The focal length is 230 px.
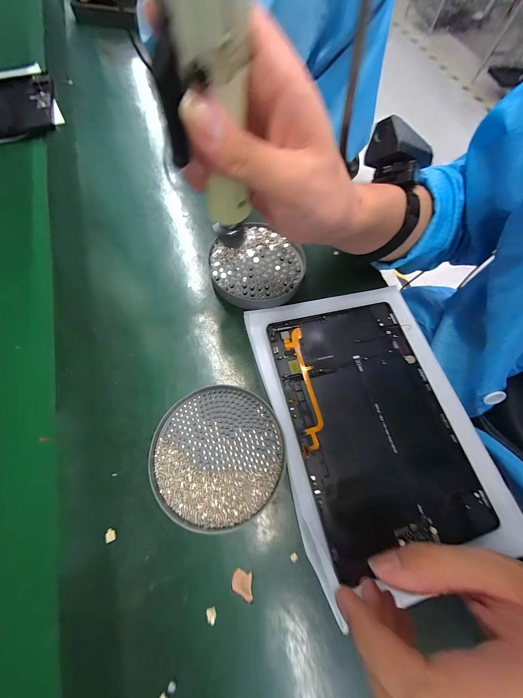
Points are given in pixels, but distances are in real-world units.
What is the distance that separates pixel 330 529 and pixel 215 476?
10.5cm

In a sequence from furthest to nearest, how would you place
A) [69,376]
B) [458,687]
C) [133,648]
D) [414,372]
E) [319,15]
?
1. [319,15]
2. [414,372]
3. [69,376]
4. [133,648]
5. [458,687]

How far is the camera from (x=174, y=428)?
21.4 cm

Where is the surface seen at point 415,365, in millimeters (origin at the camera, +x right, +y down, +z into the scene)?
(171, 18, 260)

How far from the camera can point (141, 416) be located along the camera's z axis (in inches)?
8.78

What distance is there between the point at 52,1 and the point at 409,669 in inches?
44.63

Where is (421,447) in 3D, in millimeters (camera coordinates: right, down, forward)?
(157, 97, 230)

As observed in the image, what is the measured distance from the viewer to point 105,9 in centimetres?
51.2

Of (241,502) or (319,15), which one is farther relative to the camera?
(319,15)

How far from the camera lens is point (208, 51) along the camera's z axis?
3.98 inches

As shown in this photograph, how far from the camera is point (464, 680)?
3.64 inches

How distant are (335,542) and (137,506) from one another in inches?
6.57

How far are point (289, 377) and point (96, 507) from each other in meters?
0.202

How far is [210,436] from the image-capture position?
213 mm

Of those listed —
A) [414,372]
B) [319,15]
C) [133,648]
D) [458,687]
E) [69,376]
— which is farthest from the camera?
[319,15]

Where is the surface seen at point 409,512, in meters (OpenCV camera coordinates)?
(0.132, 0.146, 0.210)

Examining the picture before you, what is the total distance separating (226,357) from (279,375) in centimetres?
6.0

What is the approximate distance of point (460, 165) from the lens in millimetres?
251

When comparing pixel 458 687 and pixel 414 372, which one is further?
pixel 414 372

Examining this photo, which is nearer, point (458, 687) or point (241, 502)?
point (458, 687)

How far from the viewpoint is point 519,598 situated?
11.8 cm

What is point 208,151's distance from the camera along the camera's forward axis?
0.122 meters

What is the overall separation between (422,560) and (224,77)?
0.275 m
